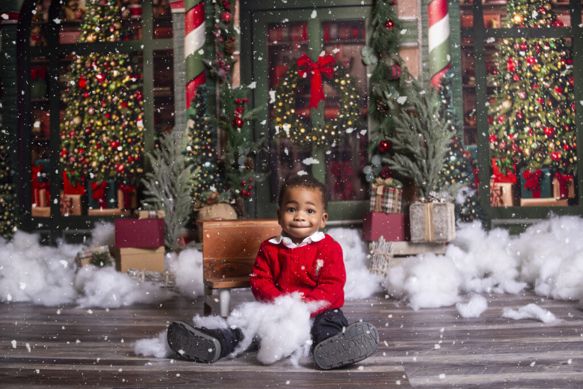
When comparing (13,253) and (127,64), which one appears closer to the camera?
(13,253)

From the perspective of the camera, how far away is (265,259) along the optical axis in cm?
276

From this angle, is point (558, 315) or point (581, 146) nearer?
point (558, 315)

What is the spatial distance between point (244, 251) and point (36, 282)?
215cm

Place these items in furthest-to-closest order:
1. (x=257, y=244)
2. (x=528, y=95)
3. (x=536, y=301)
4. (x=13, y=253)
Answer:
(x=528, y=95)
(x=13, y=253)
(x=536, y=301)
(x=257, y=244)

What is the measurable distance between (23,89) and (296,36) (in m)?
3.22

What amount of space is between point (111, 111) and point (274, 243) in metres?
3.77

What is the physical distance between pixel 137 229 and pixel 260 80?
2201mm

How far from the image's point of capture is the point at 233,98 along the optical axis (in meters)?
5.37

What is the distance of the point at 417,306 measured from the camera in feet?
12.1

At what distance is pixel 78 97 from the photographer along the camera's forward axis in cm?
578

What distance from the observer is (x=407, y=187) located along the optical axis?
525 cm

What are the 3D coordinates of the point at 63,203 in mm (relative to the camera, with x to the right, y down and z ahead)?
(-2641, 105, 5820)

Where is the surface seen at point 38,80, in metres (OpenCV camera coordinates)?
(-2.94, -1.33, 5.84)

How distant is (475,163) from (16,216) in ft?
17.0

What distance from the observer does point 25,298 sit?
4.14 metres

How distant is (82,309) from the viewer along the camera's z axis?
3.82 meters

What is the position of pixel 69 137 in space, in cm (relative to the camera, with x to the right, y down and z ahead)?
(-256, -66, 579)

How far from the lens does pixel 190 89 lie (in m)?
5.57

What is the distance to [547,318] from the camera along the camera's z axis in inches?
124

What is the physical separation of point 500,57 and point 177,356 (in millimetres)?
4858

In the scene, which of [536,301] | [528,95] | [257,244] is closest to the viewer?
[257,244]
